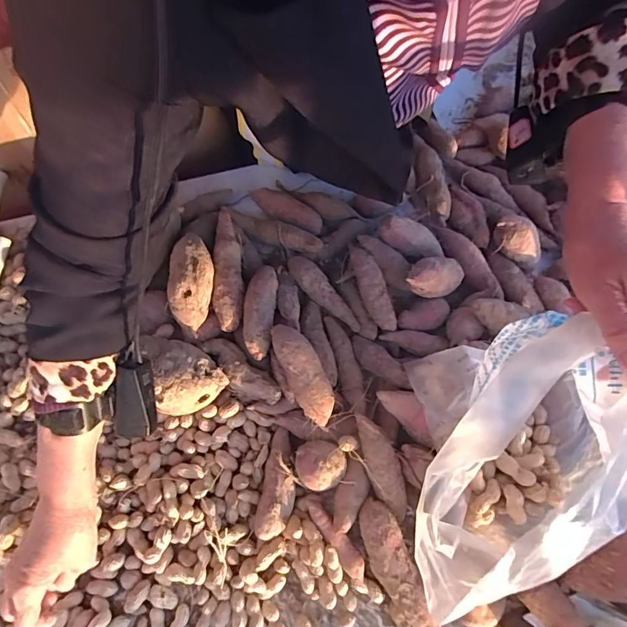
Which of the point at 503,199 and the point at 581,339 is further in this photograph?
the point at 503,199

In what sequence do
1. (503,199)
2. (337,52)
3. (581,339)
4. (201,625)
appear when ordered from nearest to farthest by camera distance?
(337,52) → (581,339) → (201,625) → (503,199)

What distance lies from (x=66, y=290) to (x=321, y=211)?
360 millimetres

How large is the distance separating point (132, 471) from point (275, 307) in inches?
10.22

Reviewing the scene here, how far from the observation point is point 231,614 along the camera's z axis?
1.505 feet

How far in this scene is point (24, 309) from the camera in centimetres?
52.6

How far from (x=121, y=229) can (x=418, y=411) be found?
364 millimetres

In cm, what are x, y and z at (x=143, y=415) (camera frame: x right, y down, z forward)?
(-15.8, 9.5, 39.3)

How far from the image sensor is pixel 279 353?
1.597ft

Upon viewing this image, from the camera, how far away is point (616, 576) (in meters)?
0.417

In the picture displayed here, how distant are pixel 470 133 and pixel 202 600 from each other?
0.707 meters

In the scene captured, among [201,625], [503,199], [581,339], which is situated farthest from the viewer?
[503,199]

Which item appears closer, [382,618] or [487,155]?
[382,618]

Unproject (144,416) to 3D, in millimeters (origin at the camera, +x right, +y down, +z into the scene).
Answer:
(-157, 96, 392)

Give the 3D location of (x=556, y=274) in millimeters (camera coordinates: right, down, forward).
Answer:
(345, -55, 602)

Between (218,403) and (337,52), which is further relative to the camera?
(218,403)

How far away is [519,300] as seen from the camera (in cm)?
56.3

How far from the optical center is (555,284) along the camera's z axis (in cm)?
55.6

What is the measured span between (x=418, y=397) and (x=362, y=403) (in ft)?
0.222

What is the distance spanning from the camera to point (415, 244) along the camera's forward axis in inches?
21.55

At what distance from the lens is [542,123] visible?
349 millimetres

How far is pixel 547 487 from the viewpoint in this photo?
0.418m

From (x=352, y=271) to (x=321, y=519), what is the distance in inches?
11.87
